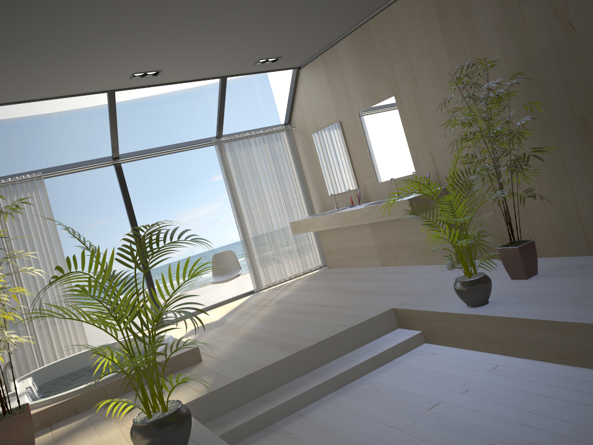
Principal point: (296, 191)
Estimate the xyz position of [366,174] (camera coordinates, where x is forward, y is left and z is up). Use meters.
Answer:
(6.22, -0.85, 0.21)

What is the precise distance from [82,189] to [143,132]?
8.42 ft

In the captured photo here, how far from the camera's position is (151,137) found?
1656 cm

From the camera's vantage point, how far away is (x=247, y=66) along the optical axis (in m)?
6.20

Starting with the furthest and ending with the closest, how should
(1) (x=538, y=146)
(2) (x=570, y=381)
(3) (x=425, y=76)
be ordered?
(3) (x=425, y=76) > (1) (x=538, y=146) > (2) (x=570, y=381)

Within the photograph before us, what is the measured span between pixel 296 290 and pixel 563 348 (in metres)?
3.62

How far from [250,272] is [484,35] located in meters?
4.01

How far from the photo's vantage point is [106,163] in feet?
19.7

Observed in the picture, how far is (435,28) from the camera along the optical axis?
4.86m

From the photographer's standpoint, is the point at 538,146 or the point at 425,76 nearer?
the point at 538,146

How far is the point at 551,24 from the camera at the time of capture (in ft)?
12.9

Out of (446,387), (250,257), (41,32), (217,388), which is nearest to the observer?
(446,387)

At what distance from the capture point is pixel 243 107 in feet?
57.0

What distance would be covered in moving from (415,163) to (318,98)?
5.91 ft

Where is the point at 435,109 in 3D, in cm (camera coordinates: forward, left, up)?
(508, -138, 81)

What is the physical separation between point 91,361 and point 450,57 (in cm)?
458

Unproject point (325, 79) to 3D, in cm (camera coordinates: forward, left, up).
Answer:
(647, -37, 141)

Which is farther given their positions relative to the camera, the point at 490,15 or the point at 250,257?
the point at 250,257

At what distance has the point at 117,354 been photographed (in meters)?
2.36

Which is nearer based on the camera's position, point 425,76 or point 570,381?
point 570,381

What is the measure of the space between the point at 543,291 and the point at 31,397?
4.21 meters

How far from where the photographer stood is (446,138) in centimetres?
505

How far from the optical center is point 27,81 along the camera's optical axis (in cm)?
470
